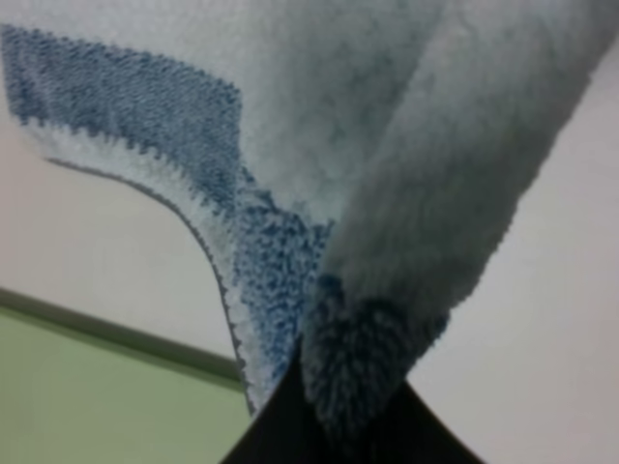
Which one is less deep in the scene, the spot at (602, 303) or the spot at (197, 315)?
spot at (602, 303)

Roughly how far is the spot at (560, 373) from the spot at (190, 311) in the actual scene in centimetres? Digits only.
19.7

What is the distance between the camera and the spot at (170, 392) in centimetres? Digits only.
37.5

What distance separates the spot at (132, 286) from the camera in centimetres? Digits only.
34.7

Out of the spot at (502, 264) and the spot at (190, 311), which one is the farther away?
spot at (190, 311)

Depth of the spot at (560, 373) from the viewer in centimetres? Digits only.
26.7

